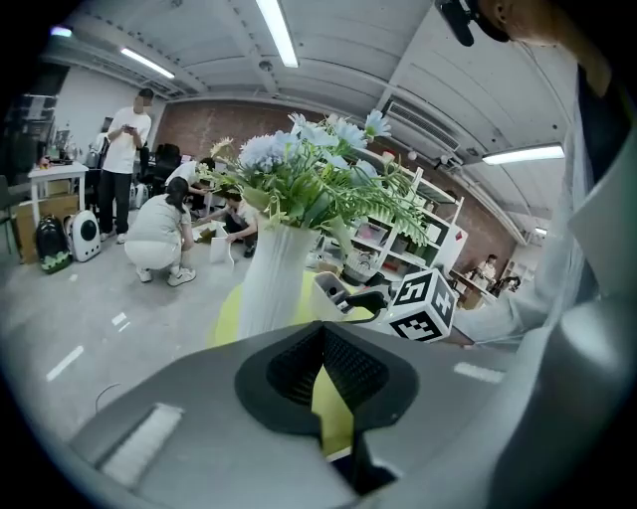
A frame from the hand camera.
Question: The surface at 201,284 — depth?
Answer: 103.7 cm or so.

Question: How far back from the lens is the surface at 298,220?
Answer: The camera is 14.5 cm from the surface at 298,220.

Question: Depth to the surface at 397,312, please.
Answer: Estimated at 17.3 cm.

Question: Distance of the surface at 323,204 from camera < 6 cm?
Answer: No

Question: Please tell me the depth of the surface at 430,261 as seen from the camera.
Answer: Approximately 231.8 cm.

